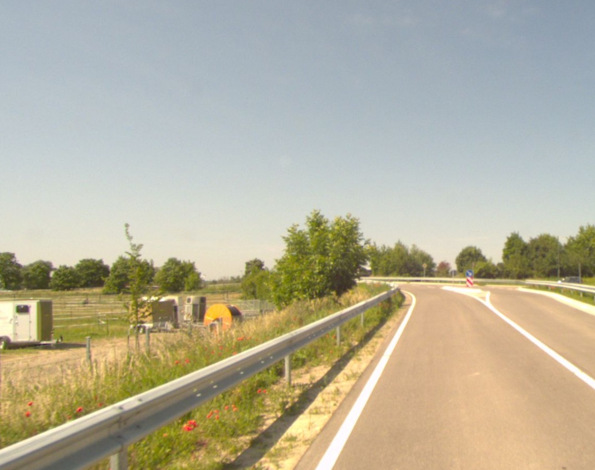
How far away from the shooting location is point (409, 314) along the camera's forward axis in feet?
63.6

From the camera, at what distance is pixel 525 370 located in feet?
24.9

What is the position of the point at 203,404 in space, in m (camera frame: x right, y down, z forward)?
(-0.79, 1.52, 4.83)

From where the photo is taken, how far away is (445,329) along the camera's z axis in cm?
1375

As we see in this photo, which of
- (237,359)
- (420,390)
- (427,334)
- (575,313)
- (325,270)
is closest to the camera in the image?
(420,390)

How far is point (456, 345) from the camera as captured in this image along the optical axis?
10815mm

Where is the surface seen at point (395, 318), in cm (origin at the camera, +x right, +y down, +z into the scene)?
(364, 302, 1835)

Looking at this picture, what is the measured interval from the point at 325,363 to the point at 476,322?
7.49m

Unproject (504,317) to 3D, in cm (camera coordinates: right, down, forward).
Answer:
(705, 273, 1608)

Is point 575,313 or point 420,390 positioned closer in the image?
point 420,390

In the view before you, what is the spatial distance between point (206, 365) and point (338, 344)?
3746mm

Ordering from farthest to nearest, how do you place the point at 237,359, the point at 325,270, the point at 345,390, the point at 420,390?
the point at 325,270 → the point at 237,359 → the point at 345,390 → the point at 420,390

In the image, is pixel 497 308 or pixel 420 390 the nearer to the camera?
pixel 420 390

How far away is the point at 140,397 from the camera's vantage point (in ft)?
22.3

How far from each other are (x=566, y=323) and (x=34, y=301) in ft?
89.9

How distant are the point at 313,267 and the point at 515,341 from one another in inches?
493

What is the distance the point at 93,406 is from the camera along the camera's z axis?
6549mm

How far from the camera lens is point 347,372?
8.98m

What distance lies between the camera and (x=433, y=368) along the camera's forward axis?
8444mm

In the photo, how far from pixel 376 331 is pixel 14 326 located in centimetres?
2329

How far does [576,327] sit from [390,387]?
8.59 m

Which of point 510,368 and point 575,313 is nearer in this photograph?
point 510,368

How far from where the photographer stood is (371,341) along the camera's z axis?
1269cm
